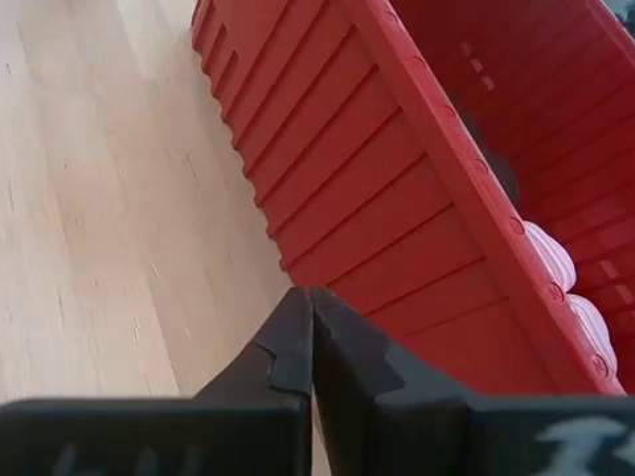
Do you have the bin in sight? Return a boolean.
true
